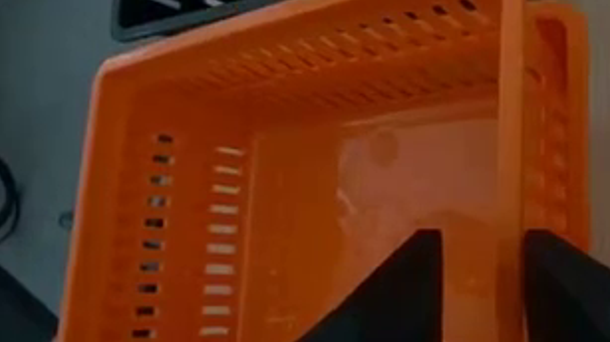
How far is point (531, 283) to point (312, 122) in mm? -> around 132 millimetres
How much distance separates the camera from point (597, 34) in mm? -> around 187 millimetres
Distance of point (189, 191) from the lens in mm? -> around 226 millimetres
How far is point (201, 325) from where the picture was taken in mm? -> around 225 millimetres
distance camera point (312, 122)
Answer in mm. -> around 217 millimetres
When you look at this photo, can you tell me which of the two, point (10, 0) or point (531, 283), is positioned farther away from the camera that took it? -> point (10, 0)
